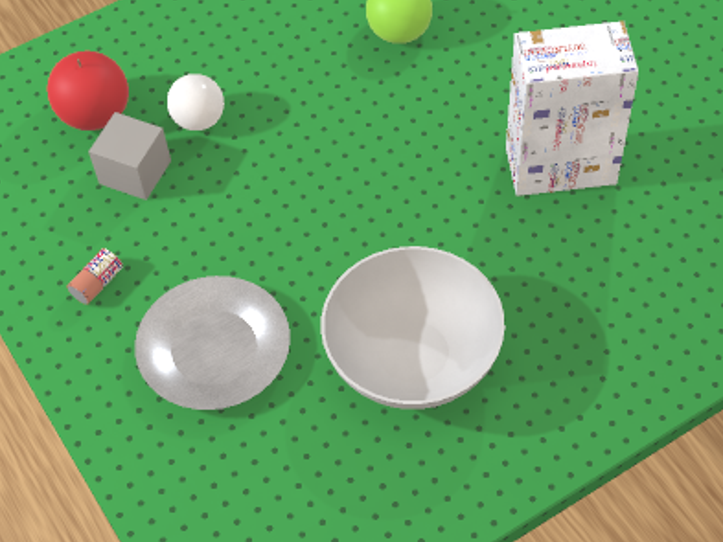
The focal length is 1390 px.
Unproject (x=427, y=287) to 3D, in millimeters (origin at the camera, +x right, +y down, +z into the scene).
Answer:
(62, 15, 1302)

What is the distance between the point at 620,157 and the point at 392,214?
229mm

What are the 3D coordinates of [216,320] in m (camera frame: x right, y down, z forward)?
(-0.136, 0.047, 1.310)

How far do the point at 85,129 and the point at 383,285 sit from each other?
0.358 m

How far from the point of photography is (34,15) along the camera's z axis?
2676mm

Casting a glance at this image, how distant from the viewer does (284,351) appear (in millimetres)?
1276

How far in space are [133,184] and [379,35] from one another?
1.005ft

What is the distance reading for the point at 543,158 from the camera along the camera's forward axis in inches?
52.47

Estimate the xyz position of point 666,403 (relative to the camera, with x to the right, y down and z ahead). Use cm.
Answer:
(27.6, 12.0, 124.8)

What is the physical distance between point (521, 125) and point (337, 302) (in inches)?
9.33

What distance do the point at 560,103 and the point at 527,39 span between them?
0.065 m

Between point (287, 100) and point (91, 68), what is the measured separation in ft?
0.661

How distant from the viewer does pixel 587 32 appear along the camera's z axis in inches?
49.88

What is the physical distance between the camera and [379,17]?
1.452m

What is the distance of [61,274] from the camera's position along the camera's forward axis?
135.0cm

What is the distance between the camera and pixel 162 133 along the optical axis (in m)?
1.380

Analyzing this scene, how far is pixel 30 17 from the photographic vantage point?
8.771 feet

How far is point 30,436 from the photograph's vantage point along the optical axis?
2.190 meters
